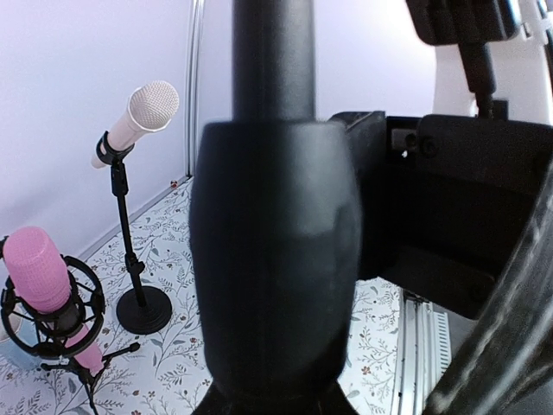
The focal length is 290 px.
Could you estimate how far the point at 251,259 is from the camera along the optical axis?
51mm

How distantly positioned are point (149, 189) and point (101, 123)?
0.294 m

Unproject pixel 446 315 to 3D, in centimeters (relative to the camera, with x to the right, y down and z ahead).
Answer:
(40.3, 26.0, 57.6)

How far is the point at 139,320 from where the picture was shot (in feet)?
1.565

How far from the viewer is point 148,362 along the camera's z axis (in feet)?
1.383

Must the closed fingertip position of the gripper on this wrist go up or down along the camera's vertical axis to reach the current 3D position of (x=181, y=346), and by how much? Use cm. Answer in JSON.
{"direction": "down", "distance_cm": 20.0}

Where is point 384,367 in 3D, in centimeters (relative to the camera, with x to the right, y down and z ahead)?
(20.5, 30.3, 46.4)

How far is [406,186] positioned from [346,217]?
0.059 m

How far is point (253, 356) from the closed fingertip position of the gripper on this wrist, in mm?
45

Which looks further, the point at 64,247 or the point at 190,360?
the point at 64,247

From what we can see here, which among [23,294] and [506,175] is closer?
[506,175]

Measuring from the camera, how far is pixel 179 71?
805 mm

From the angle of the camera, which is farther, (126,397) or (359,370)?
(359,370)

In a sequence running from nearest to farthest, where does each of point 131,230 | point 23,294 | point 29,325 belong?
point 23,294, point 29,325, point 131,230

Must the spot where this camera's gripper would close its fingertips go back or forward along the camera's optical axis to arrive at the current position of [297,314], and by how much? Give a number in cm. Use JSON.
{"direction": "back", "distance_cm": 4.1}

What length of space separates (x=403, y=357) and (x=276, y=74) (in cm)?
59.5

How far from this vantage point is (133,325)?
0.467 meters

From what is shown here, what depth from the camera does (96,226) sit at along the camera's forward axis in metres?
0.657

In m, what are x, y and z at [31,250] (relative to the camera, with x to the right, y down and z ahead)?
(-0.157, 0.030, 0.145)

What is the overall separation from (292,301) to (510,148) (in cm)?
7.4

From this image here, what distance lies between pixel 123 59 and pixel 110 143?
41.0cm

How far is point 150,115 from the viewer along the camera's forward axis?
253mm

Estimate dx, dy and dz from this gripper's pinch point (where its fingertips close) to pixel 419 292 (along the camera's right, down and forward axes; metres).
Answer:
(0.056, -0.017, 0.008)

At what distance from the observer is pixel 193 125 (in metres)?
0.946

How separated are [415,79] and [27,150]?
35.38 inches

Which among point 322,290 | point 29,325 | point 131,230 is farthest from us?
point 131,230

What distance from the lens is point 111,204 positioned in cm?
69.7
